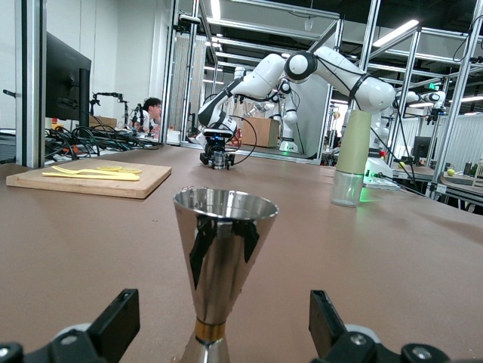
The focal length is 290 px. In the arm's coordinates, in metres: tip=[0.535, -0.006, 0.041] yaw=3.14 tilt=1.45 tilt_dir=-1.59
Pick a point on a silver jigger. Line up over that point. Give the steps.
Silver jigger: pixel (225, 224)
Spot straight below the gripper: (225, 295)
Error right in the picture ≈ -0.003 m
Error up in the picture ≈ -0.043 m, ignoring height (the point only appears above the landing spot because of the viewpoint)
Picture right, in the arm's axes = (cos(yaw), sin(yaw)) = (cos(3.14), sin(3.14)) = (-1.000, 0.002)
Picture up, in the arm's axes = (-sin(yaw), cos(yaw)) = (-0.002, -1.000)
Move = error right · picture right + error up · picture up = -0.003 · (-1.000, 0.002) + (-0.043) · (-0.002, -1.000) = (0.003, 0.043) m
Goal = tip + move = (0.535, -0.006) + (0.003, 0.043) = (0.538, 0.037) m
Distance to move = √(0.003² + 0.043²) = 0.043 m
Lined up before the move (within 0.02 m)? 0.043 ≥ 0.02, so no
